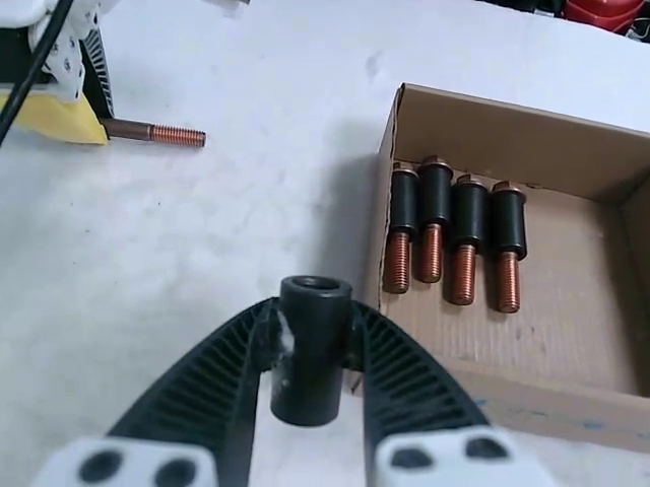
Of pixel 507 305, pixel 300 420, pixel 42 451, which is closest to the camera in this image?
pixel 300 420

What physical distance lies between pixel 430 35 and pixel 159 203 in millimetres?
248

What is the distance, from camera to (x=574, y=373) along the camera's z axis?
21.2cm

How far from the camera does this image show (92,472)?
69 mm

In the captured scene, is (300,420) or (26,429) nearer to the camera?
(300,420)

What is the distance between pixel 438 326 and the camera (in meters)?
0.218

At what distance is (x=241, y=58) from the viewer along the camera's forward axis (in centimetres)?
31.7

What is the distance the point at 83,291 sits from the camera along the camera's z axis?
0.682 feet

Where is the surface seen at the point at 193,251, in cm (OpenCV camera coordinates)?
(-6.9, 0.4, 22.6)

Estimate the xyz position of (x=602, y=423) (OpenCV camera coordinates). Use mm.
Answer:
(105, 70, 179)

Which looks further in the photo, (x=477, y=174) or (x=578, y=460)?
(x=477, y=174)

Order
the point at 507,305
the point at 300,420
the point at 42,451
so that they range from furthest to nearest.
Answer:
the point at 507,305, the point at 42,451, the point at 300,420

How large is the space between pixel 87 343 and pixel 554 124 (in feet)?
0.810

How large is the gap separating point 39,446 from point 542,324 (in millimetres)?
222

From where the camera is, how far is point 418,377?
3.88 inches

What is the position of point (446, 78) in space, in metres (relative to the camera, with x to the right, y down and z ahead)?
(0.080, -0.118, 0.329)

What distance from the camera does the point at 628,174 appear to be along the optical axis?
0.846 ft

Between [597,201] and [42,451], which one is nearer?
[42,451]

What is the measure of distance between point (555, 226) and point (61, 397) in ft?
0.838

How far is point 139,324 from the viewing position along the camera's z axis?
20.2 centimetres

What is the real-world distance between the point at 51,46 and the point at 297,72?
0.166 metres

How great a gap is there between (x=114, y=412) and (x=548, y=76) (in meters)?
0.352

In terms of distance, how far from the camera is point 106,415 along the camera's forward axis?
0.590 feet
